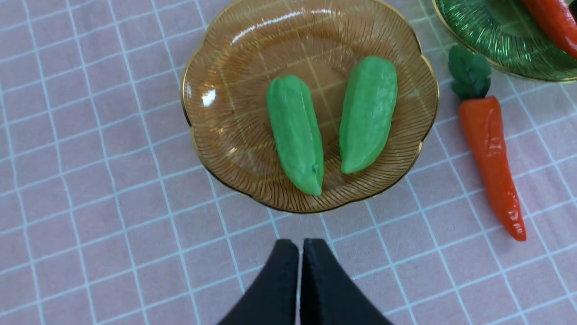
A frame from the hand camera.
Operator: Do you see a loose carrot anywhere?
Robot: Yes
